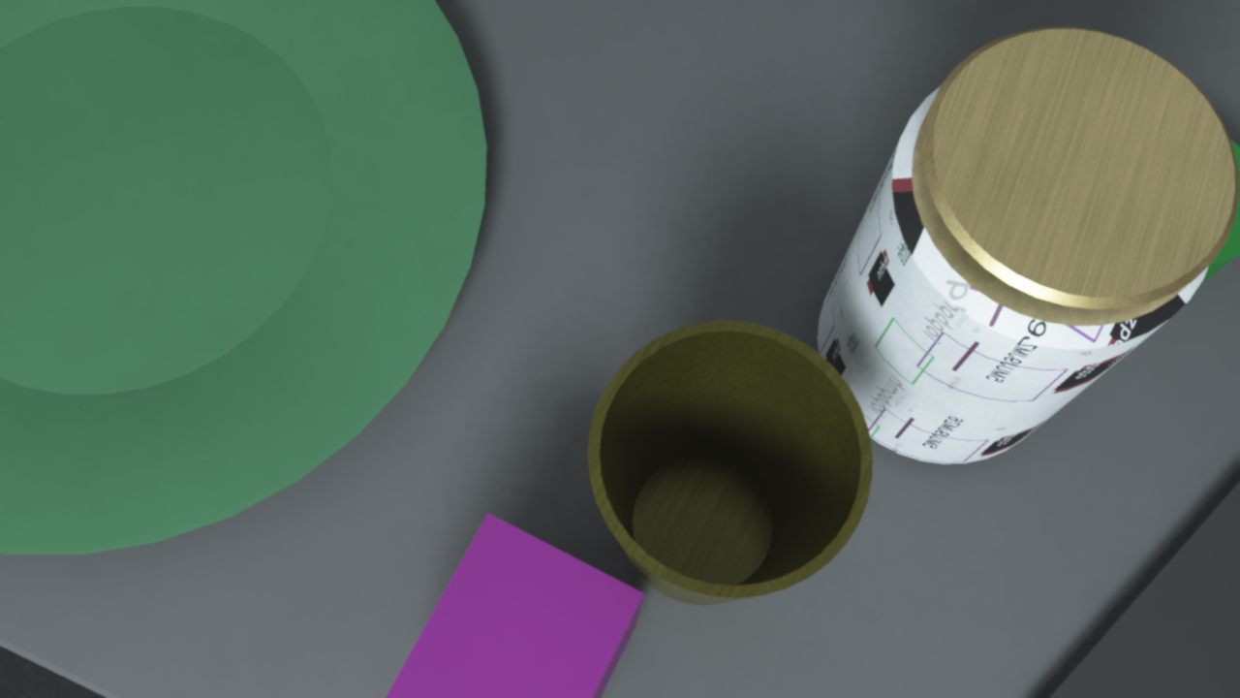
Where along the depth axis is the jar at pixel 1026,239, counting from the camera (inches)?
11.2 inches

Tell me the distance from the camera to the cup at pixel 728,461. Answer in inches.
15.8 inches

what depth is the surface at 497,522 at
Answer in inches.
13.0 inches

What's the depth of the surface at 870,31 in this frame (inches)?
18.2 inches

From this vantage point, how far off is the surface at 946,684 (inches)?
15.1 inches

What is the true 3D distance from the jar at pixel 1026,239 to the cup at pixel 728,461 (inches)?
5.7 inches

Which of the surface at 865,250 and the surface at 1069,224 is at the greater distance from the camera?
The surface at 865,250

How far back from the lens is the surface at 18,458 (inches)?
15.4 inches

